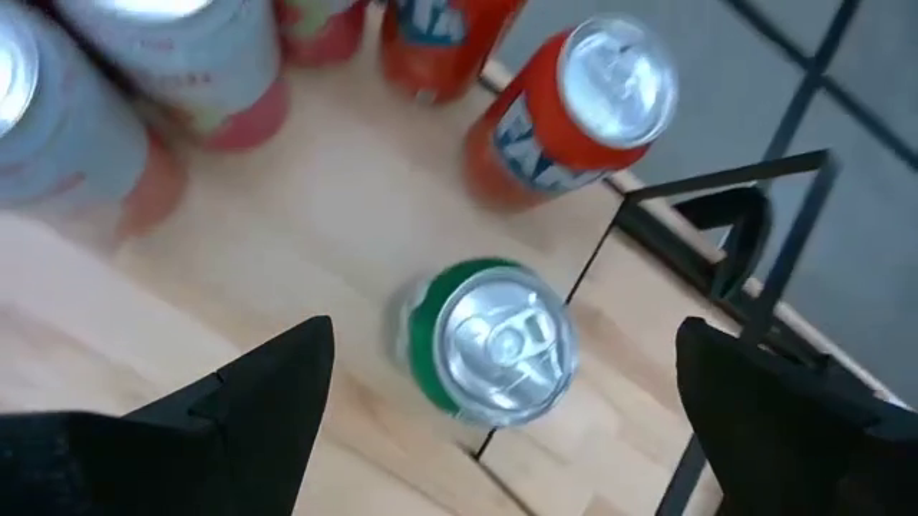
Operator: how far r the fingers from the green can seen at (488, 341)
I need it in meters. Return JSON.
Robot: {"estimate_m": 0.071}
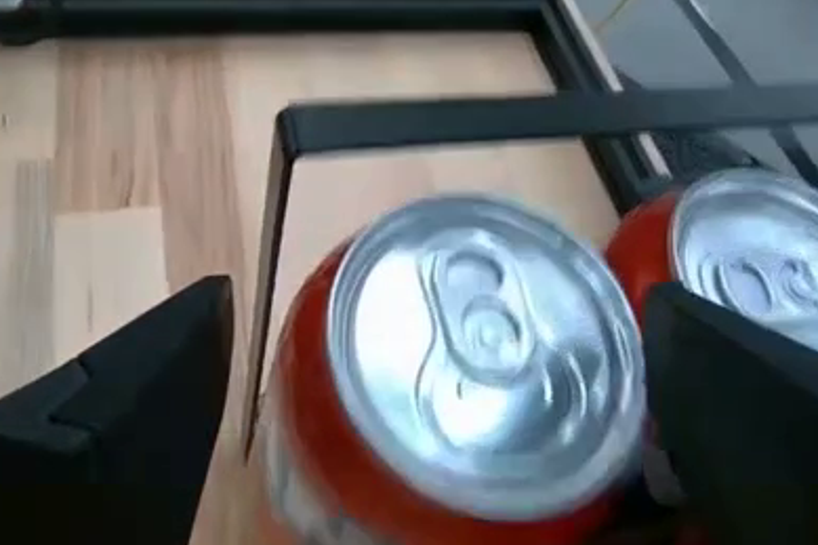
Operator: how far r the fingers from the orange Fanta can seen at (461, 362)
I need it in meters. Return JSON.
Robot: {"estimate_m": 0.009}
